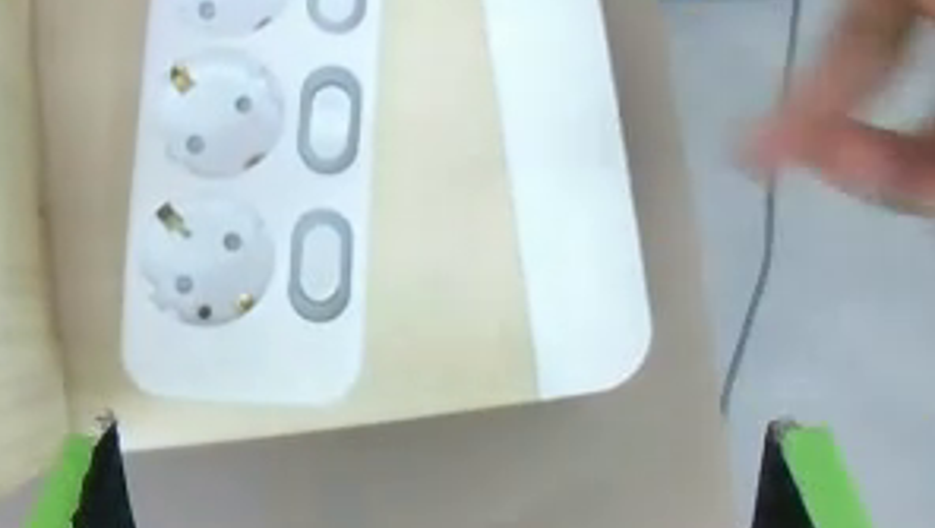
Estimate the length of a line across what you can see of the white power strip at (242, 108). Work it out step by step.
True span ≈ 6.8 cm
Opposite edges: (140, 103), (373, 116)
Span in the image = √((373 - 140)² + (116 - 103)²) = 233 px
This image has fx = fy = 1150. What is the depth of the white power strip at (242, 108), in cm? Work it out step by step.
Distance from the camera = focal length · true span / span in the image = 1150 · 6.8 / 233 = 33.6 cm
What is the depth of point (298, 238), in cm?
32.0
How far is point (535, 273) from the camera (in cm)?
36.4
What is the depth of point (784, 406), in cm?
134.6
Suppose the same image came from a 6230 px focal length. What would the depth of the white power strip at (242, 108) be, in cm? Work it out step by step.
Distance from the camera = focal length · true span / span in the image = 6230 · 6.8 / 233 = 181.8 cm
